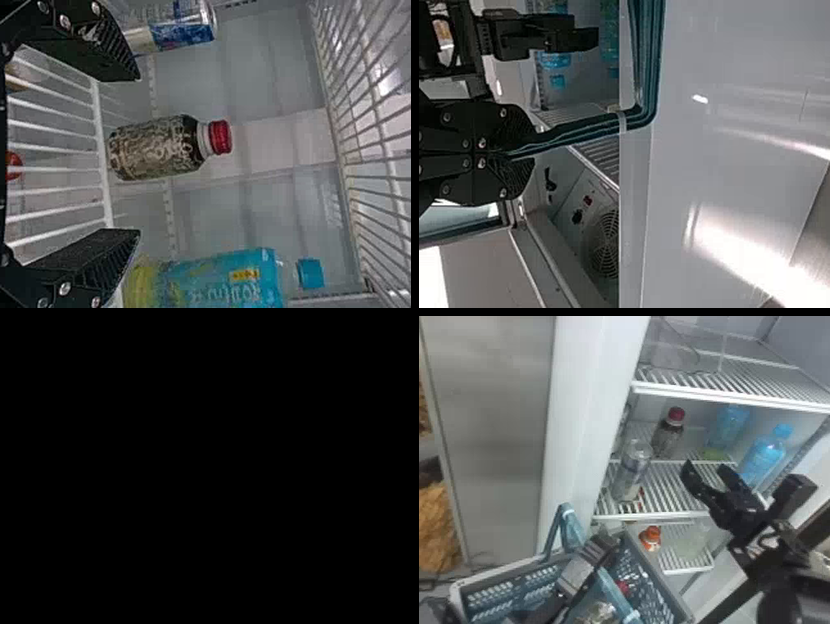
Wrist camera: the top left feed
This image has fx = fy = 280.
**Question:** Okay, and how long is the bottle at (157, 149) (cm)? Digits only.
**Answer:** 13.1

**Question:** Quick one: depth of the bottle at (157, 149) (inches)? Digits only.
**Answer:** 11.3

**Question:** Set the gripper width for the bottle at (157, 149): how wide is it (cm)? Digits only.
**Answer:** 6.3

